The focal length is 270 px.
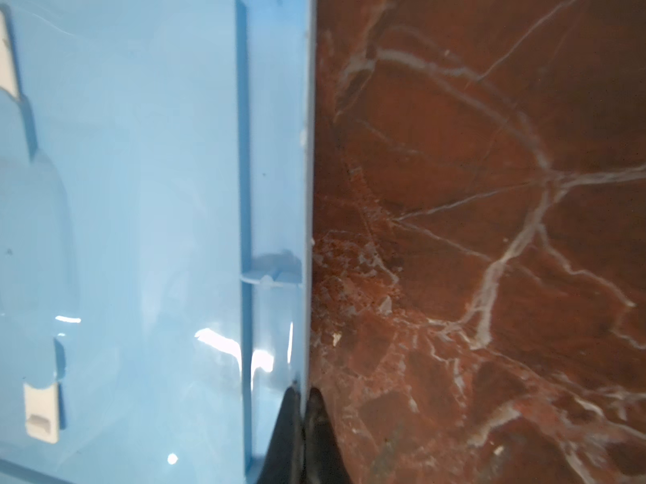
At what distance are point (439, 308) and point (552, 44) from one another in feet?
0.385

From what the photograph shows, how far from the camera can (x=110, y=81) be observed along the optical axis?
4.43 inches

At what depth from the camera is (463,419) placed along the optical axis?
149mm

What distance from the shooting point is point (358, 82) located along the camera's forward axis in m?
0.125

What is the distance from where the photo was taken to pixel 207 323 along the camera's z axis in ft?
0.420

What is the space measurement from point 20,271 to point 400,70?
0.209 m

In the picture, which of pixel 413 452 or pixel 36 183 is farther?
pixel 413 452

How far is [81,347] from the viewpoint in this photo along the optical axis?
0.429ft

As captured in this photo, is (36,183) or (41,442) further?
(41,442)

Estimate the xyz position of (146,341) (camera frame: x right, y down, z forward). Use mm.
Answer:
(-88, 46, 128)

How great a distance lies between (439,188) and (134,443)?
0.654 feet

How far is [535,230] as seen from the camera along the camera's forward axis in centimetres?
13.6

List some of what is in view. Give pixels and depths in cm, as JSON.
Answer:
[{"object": "blue lid", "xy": [110, 210], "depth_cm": 12.0}]

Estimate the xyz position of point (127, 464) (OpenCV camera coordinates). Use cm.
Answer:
(-10.8, 11.5, 13.9)

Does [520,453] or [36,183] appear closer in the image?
[36,183]

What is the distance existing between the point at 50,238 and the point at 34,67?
74mm

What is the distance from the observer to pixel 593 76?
128 mm

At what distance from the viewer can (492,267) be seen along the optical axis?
0.453ft
